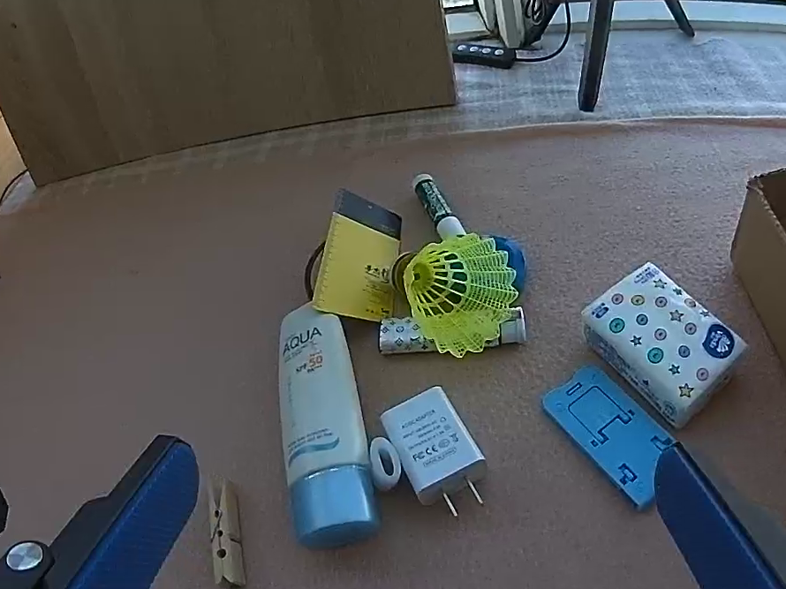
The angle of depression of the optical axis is 49 deg.
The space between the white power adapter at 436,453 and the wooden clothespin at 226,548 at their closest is 9.2 cm.
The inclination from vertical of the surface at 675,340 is 87 deg.
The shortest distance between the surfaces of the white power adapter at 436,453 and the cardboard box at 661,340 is 7.5 cm.
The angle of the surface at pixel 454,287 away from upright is 19 deg.
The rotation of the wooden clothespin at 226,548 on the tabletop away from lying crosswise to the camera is 79 deg.
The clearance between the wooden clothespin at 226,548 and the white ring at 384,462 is 8.0 cm.
